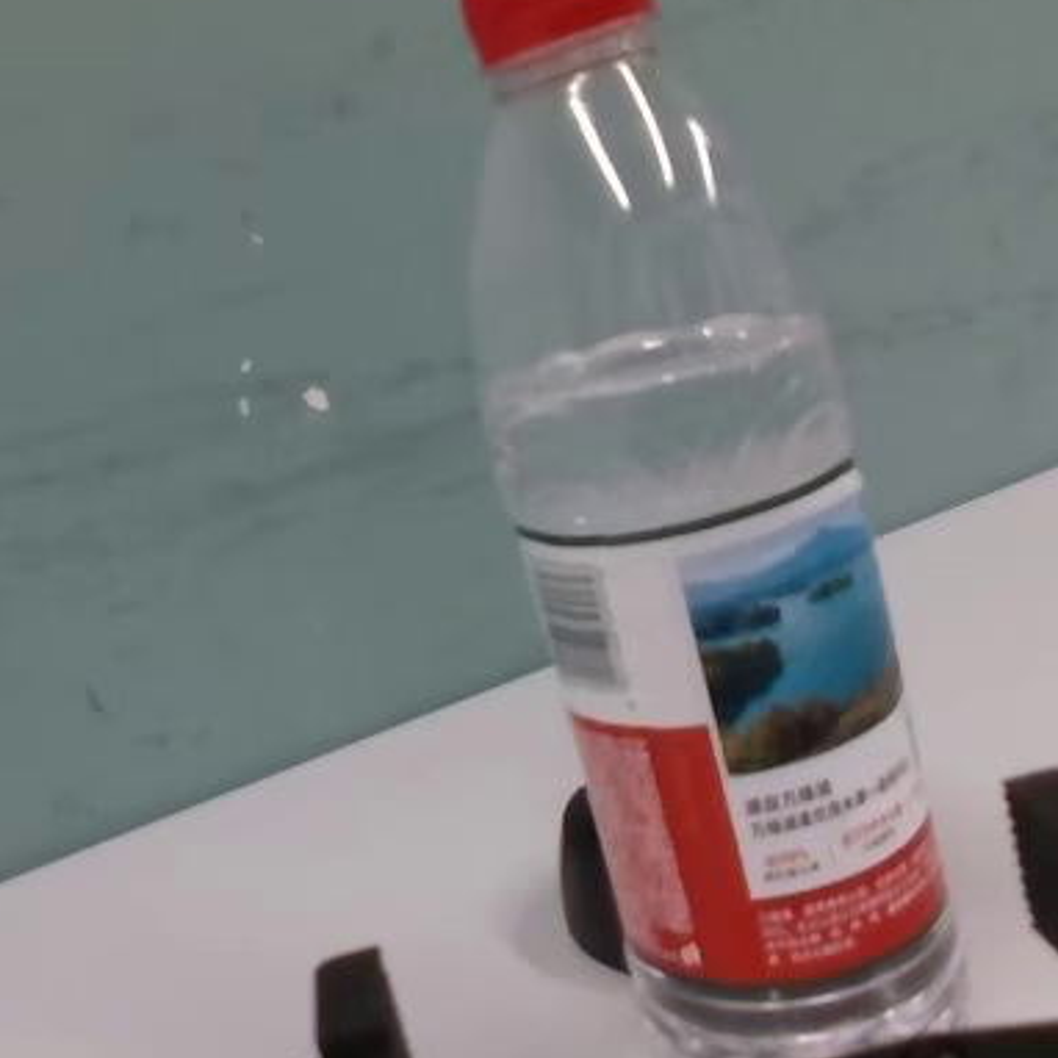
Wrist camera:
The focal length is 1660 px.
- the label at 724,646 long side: 9 cm
